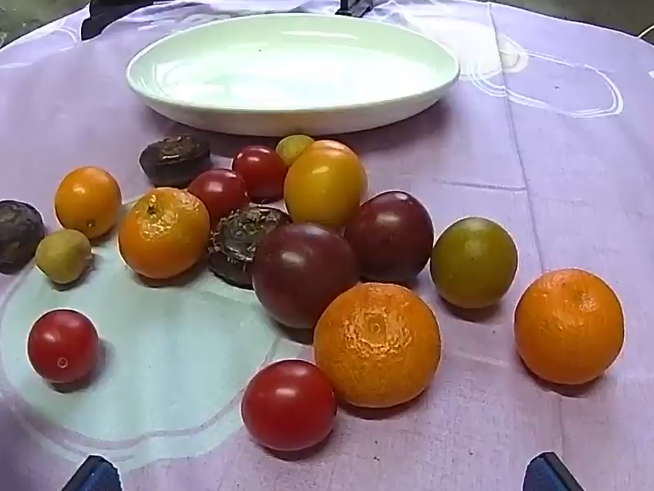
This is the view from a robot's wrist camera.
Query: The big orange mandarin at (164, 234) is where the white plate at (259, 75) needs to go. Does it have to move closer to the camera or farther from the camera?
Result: closer
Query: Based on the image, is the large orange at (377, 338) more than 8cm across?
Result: No
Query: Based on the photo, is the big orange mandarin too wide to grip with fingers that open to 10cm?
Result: No
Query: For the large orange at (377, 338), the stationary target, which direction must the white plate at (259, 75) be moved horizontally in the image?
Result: right
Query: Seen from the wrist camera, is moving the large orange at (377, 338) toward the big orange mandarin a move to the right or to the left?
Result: left
